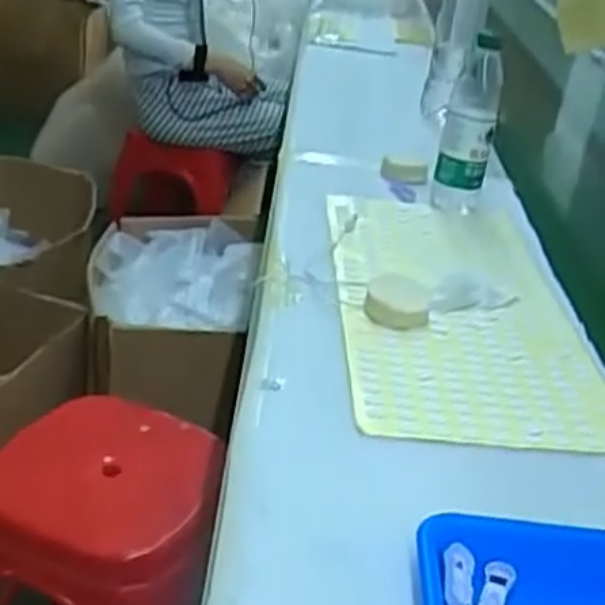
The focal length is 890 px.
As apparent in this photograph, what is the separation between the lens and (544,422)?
771 millimetres

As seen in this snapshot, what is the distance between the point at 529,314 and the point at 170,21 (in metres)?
1.689

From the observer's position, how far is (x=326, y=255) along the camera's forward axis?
989 mm

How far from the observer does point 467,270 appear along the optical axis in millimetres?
989

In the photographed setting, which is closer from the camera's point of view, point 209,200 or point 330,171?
point 330,171

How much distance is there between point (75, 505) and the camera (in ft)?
3.602

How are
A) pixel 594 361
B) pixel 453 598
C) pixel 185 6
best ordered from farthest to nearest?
1. pixel 185 6
2. pixel 594 361
3. pixel 453 598

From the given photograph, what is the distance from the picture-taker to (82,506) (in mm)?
1097

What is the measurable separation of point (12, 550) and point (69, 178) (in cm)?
119.2

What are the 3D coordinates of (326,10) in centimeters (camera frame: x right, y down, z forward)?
(6.6, -81.2, 249.2)

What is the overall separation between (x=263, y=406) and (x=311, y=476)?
98mm

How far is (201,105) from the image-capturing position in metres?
2.307

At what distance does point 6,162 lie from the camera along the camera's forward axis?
2.106m

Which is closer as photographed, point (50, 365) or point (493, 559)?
point (493, 559)

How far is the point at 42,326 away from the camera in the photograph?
1459 mm

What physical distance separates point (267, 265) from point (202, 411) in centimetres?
49.9

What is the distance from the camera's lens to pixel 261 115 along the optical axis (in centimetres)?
241.6

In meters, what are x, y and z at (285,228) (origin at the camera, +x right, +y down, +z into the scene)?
(-0.019, -0.084, 1.024)

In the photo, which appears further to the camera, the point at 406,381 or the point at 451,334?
the point at 451,334

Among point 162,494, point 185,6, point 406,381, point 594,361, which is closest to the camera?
point 406,381

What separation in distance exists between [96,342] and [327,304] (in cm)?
64.3

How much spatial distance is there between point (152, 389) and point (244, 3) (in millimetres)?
1776

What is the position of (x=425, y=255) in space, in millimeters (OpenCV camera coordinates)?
(140, -53, 1016)
